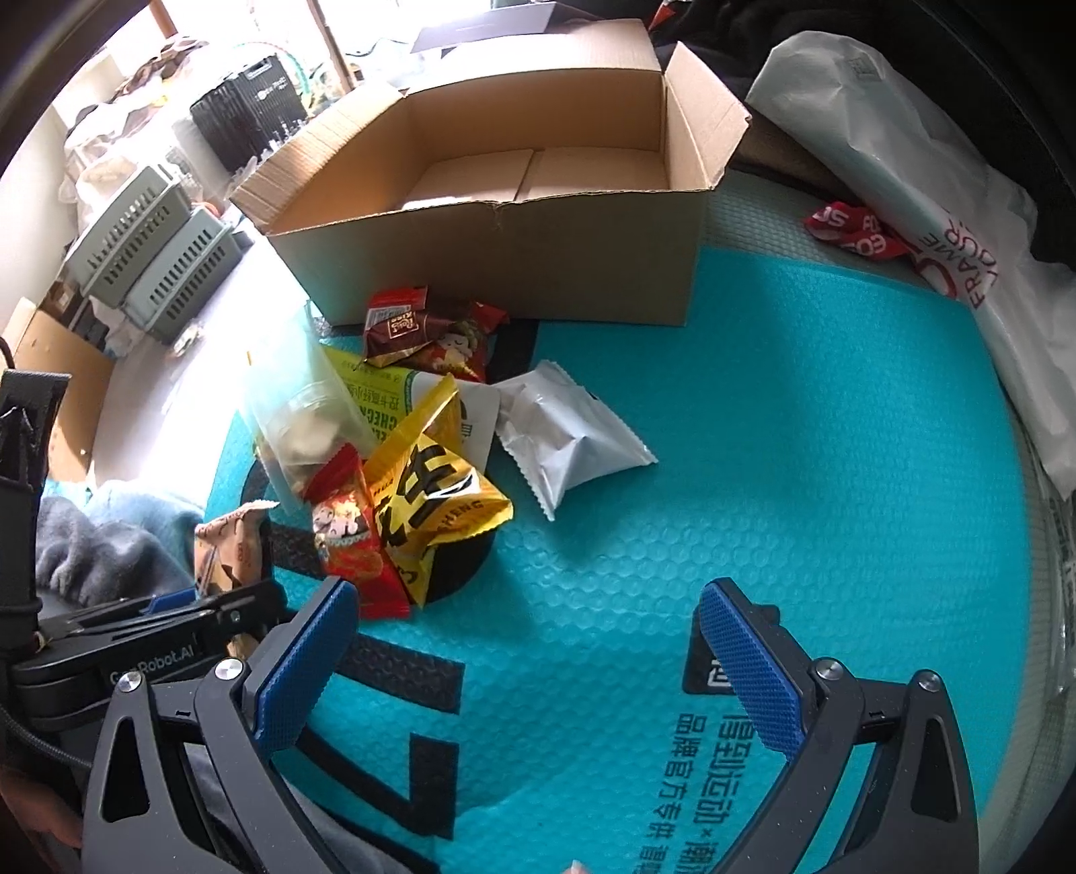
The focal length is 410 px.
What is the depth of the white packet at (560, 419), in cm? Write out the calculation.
Physical size: about 5.2 cm
Edges: (532, 369), (594, 479)
Apparent size = sqrt((594 - 532)^2 + (479 - 369)^2) = 126 px
Depth = focal length * physical size / apparent size = 410 * 5.2 / 126 = 16.9 cm
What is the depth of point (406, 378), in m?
0.18
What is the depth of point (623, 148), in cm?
29.3
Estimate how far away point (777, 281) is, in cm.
20.9
